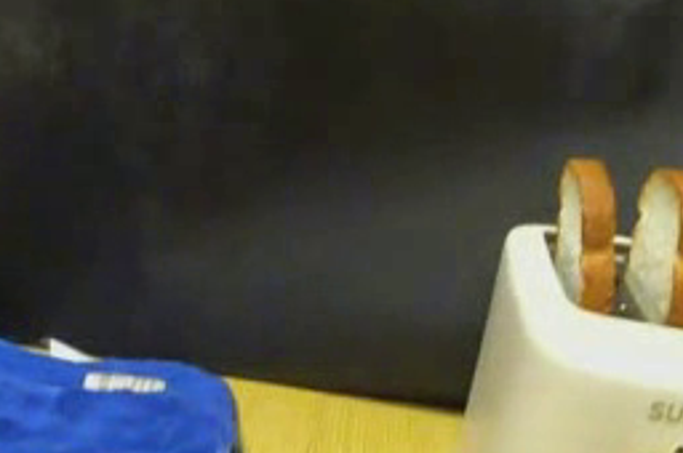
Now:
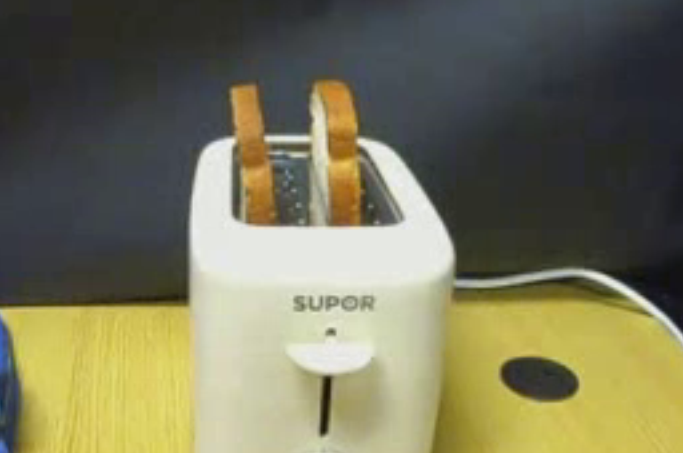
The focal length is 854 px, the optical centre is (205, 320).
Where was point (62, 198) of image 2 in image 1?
[322, 266]
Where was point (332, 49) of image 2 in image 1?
[654, 142]
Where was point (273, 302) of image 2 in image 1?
[622, 405]
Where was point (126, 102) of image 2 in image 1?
[411, 170]
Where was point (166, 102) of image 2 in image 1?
[456, 177]
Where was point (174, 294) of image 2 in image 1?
[437, 395]
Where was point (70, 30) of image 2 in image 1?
[380, 74]
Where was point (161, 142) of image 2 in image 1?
[443, 221]
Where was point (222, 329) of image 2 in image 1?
[541, 430]
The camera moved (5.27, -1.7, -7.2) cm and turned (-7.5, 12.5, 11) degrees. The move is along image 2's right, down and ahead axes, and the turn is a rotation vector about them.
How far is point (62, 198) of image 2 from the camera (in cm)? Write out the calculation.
Match in image 1: (322, 266)
Lens distortion: too large to triangulate
Depth ~ 62.2 cm
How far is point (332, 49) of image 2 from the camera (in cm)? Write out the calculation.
Match in image 1: (654, 142)
Lens distortion: too large to triangulate
Depth ~ 55.9 cm
